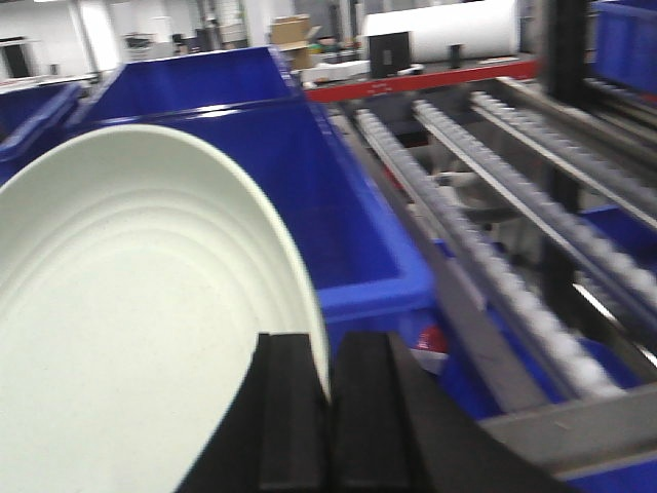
Operator: which one closer to camera, the spot at pixel (50, 275) or the spot at pixel (554, 109)?
Robot: The spot at pixel (50, 275)
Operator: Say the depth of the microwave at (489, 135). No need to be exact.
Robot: No microwave in this image
Operator: Let me know the depth of the spot at pixel (86, 445). No need to be exact.
Robot: Approximately 7 inches
Operator: what is distance between the roller conveyor track at (490, 251) and the spot at pixel (63, 451)
No need to be exact.
Robot: Approximately 25 inches
